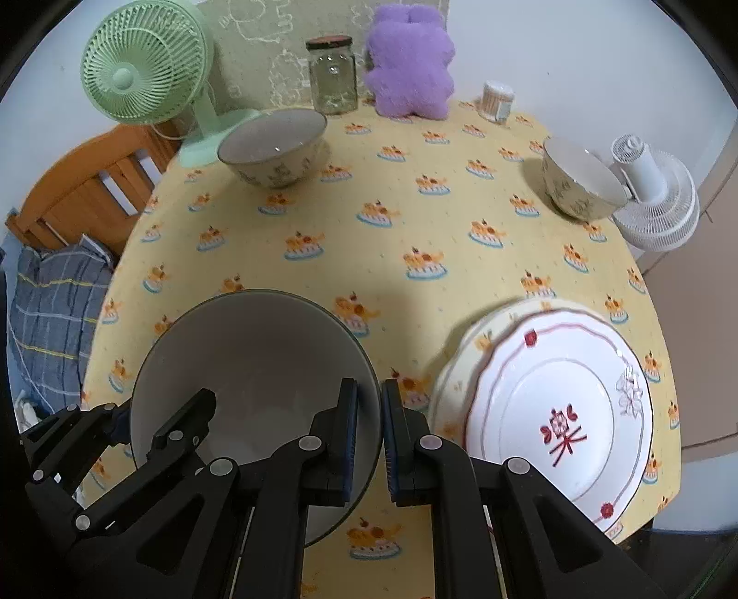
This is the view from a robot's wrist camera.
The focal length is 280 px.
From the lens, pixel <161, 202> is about 12.2in away.
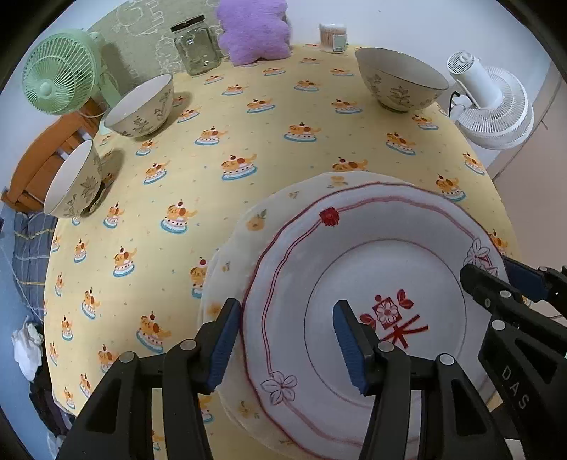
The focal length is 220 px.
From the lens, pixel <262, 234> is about 5.3in away.
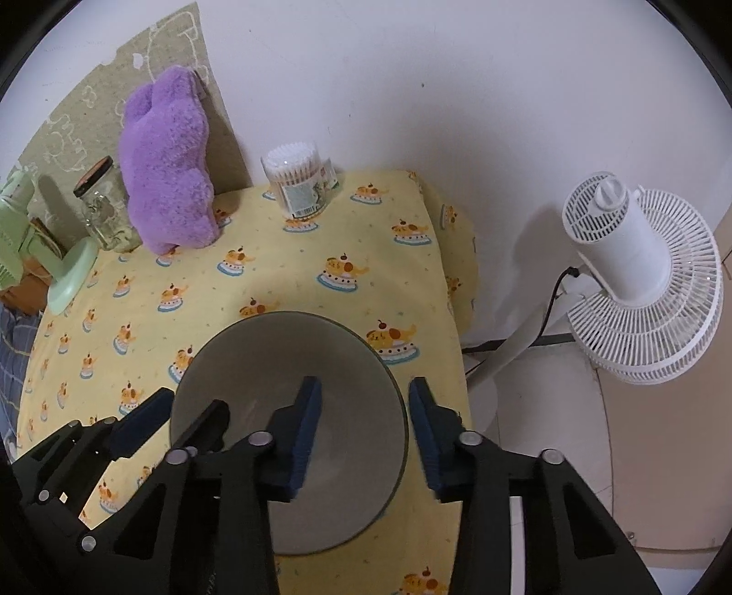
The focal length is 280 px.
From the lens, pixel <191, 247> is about 10.7in away.
